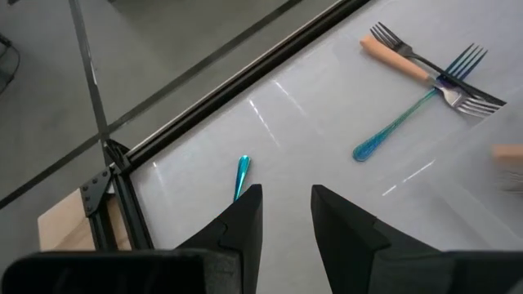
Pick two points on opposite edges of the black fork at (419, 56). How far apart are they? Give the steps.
Actual size ~ 18.9 cm
Edges: (372, 27), (490, 102)
Size in pixels = sqrt((490 - 372)**2 + (102 - 27)**2) = 140 px
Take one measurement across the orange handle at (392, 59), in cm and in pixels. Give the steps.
Actual size ~ 11.0 cm
Edges: (361, 39), (426, 81)
Size in pixels = sqrt((426 - 361)**2 + (81 - 39)**2) = 77 px
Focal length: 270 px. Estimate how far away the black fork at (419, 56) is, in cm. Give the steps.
Depth = focal length * actual size / size in pixels = 270 * 18.9 / 140 = 36.5 cm
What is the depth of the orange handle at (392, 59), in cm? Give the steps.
Depth = focal length * actual size / size in pixels = 270 * 11.0 / 77 = 38.6 cm
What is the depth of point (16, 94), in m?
2.258
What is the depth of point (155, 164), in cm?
43.6
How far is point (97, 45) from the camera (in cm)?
218.5
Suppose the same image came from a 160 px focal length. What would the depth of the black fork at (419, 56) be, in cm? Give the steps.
Depth = focal length * actual size / size in pixels = 160 * 18.9 / 140 = 21.6 cm
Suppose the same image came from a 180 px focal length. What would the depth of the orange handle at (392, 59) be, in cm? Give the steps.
Depth = focal length * actual size / size in pixels = 180 * 11.0 / 77 = 25.7 cm
